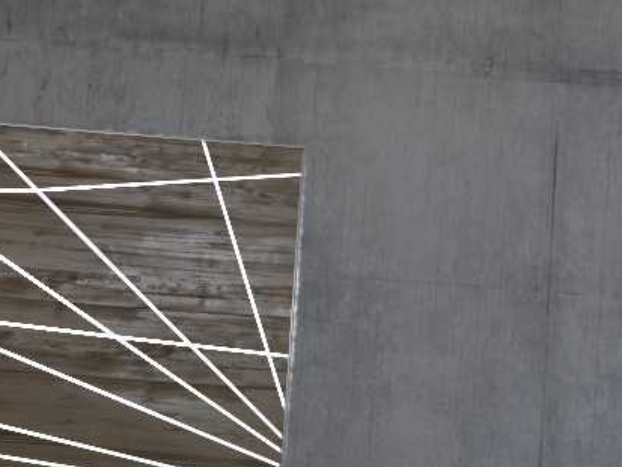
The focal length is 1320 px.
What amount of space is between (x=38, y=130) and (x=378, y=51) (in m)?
1.53

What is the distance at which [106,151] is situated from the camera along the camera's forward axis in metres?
5.93

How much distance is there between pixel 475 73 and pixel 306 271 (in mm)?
1171

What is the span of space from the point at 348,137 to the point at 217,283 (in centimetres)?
87

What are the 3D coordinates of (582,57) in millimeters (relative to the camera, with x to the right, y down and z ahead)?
(1217, -778, 6017)

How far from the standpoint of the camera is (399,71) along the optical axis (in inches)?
237

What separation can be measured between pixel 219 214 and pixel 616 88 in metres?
1.86

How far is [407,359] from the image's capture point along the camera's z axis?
574 centimetres

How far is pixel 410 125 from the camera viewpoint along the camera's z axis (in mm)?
5965

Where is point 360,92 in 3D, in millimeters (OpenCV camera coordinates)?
(225, -614, 5999)

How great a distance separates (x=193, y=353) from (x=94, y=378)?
0.44 m

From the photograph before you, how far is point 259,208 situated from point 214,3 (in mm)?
954

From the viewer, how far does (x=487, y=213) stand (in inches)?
231

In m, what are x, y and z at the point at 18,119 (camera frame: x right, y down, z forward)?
(-1.28, -0.48, 6.01)

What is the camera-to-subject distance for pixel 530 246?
5.83m

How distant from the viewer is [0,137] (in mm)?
5939

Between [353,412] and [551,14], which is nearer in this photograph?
[353,412]

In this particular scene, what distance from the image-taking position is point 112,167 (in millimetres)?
5919

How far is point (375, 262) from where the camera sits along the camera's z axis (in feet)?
19.1
